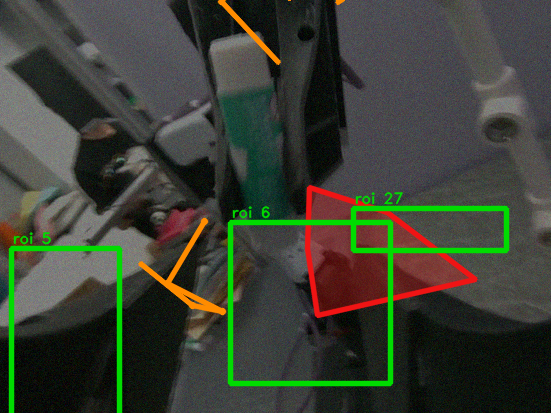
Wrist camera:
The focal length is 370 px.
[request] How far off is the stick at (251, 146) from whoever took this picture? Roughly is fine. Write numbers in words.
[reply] One hundred twenty-four millimetres
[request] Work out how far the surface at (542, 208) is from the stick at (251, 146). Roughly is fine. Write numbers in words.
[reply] Three hundred eighty-eight millimetres
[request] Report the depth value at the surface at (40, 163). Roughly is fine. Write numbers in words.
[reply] Three thousand fifty millimetres
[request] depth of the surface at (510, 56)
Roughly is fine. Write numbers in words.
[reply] Six hundred forty-six millimetres
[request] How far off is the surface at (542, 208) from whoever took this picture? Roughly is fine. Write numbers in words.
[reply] Three hundred eighty millimetres
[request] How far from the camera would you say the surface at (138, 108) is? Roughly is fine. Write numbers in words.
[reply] Eight hundred forty-six millimetres
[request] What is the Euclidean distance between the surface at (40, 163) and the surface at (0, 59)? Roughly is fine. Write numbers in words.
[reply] Eight hundred ninety millimetres
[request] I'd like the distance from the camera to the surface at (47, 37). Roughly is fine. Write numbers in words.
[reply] Seven hundred twenty-two millimetres
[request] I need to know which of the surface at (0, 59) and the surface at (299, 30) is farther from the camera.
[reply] The surface at (0, 59)
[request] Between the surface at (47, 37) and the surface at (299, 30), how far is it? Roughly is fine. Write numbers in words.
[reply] Seven hundred fifty-six millimetres
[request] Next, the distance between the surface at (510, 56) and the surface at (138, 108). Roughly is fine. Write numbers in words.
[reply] Seven hundred fifty-seven millimetres
